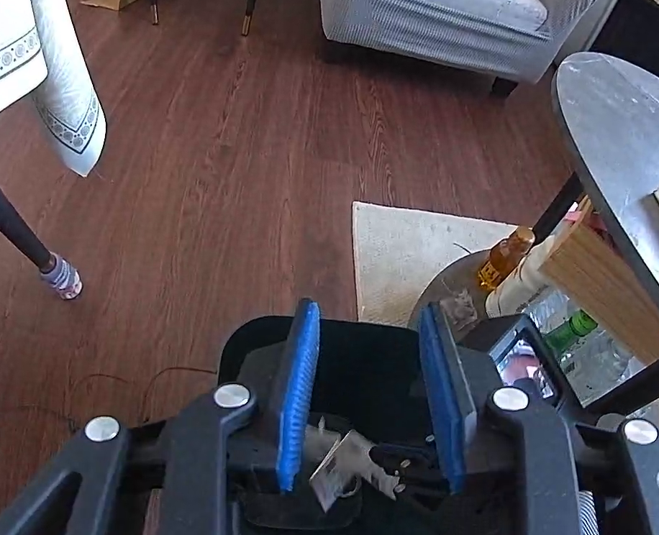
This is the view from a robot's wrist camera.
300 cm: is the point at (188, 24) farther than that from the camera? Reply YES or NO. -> NO
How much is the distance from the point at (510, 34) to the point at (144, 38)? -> ~104.2 cm
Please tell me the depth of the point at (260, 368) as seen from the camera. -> ~10.3 cm
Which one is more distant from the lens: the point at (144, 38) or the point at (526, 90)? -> the point at (526, 90)
